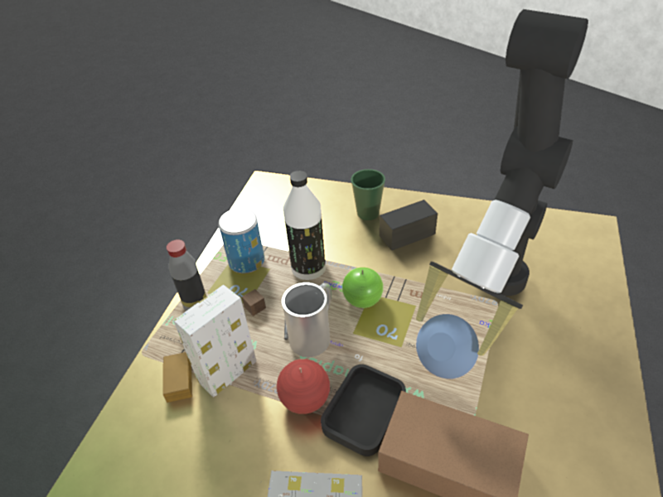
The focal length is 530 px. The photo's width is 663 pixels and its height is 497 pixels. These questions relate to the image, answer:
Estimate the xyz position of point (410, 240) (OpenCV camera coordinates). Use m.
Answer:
(0.161, -0.016, 1.077)

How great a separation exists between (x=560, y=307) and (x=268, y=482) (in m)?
0.580

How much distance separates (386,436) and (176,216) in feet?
5.743

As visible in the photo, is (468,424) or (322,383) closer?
(468,424)

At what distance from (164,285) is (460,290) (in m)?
1.311

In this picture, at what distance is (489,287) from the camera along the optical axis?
67.0cm

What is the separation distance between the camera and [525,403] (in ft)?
2.670

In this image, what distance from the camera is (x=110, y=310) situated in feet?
6.229

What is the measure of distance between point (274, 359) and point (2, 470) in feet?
3.626

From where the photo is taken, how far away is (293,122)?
2.784 metres

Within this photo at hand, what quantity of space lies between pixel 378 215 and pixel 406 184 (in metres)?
1.238

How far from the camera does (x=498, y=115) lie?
2728 millimetres

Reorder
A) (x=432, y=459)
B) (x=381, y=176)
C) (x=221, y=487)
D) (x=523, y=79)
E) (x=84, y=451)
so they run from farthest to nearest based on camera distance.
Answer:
(x=381, y=176) > (x=84, y=451) > (x=221, y=487) > (x=432, y=459) > (x=523, y=79)

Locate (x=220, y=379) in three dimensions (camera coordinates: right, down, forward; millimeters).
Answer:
(-176, 208, 839)

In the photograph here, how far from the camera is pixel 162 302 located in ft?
6.273

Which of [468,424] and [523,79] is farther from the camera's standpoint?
[468,424]

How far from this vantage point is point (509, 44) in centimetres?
59.3

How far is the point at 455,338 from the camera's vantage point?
2.289ft

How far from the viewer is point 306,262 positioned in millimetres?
992

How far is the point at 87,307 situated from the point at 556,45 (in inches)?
70.97

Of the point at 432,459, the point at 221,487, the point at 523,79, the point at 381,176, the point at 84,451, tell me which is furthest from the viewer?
the point at 381,176

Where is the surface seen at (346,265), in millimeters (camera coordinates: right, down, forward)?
(30, 34, 1048)
